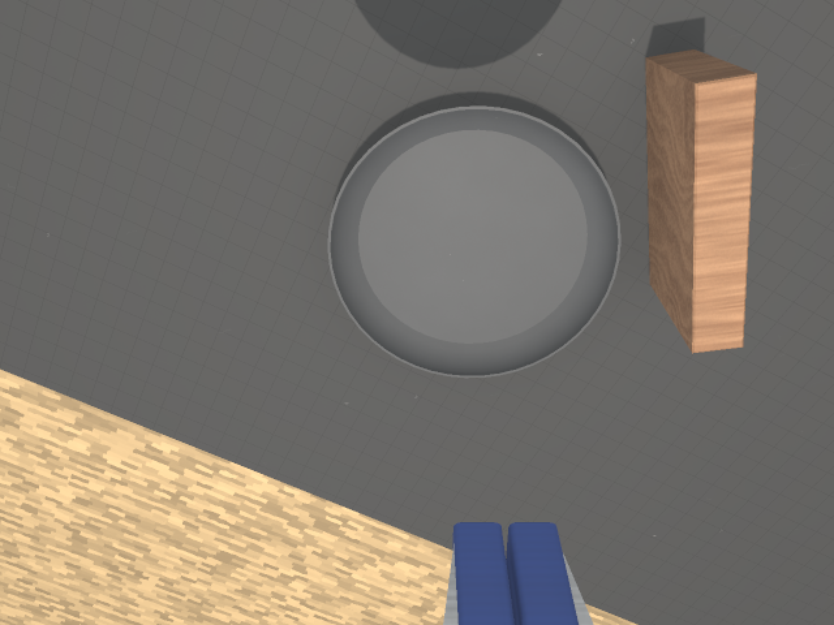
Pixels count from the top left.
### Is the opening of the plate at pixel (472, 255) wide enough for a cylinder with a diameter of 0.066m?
Yes

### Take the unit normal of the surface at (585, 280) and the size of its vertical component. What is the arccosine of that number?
~31 degrees

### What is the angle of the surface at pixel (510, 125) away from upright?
~56 degrees

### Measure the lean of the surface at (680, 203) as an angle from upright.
~0 degrees

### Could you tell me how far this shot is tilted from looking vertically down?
~27 degrees

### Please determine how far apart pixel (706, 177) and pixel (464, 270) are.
~0.128m

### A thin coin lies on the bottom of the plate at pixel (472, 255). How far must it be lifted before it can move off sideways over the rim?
~0.013m

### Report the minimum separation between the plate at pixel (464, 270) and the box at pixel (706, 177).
~0.017m

